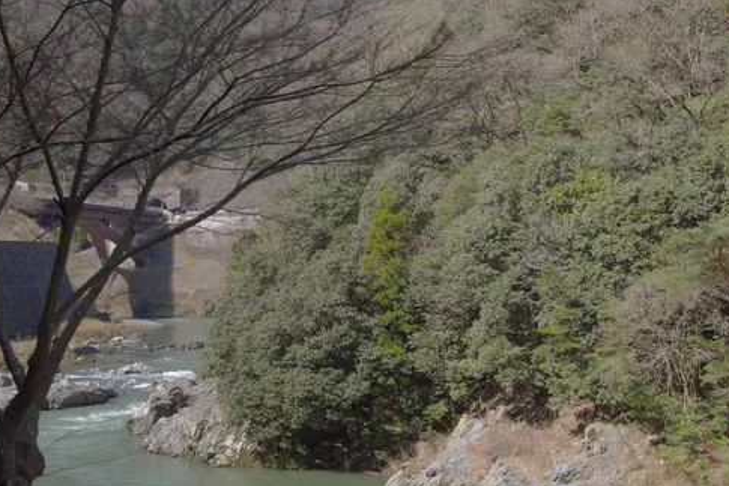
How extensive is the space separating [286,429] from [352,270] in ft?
9.98

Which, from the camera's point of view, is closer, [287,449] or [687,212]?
[687,212]

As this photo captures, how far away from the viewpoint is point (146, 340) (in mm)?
40084

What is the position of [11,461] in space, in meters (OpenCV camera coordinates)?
(-1.96, 1.21, 5.69)

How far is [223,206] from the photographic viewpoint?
6517 mm

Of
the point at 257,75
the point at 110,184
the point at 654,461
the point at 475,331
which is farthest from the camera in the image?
the point at 475,331

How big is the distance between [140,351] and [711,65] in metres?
23.3

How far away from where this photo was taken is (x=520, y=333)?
16.6m

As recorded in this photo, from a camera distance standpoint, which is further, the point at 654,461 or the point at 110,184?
the point at 654,461

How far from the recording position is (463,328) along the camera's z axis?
1764 centimetres

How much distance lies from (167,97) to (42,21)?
103cm

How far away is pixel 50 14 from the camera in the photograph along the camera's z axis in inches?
257

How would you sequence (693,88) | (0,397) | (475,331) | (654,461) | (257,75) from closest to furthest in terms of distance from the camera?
(257,75), (654,461), (475,331), (693,88), (0,397)

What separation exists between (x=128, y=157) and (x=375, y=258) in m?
12.7

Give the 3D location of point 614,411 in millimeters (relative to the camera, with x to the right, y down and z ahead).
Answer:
(3627, 2447, 14971)

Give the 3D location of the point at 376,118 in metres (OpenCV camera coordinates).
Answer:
(0.07, -0.78, 6.40)

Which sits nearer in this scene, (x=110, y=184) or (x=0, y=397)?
(x=110, y=184)

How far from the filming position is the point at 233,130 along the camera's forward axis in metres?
6.41

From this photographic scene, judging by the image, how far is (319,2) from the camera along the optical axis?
6.15m

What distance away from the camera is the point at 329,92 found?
6.30 m

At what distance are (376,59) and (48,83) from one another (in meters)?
1.99

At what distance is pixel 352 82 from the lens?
5.98 m

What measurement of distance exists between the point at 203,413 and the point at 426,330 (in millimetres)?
4973
